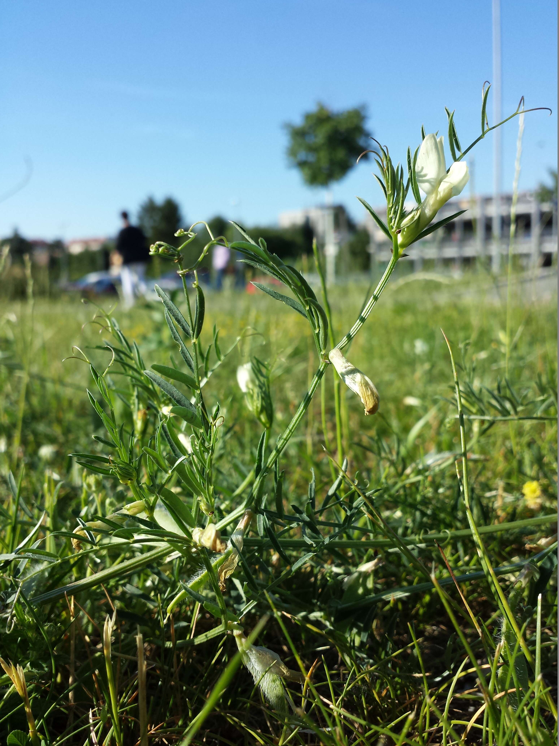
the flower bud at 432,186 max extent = 31 millimeters
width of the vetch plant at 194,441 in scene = 120 millimeters
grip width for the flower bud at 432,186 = 12 millimeters
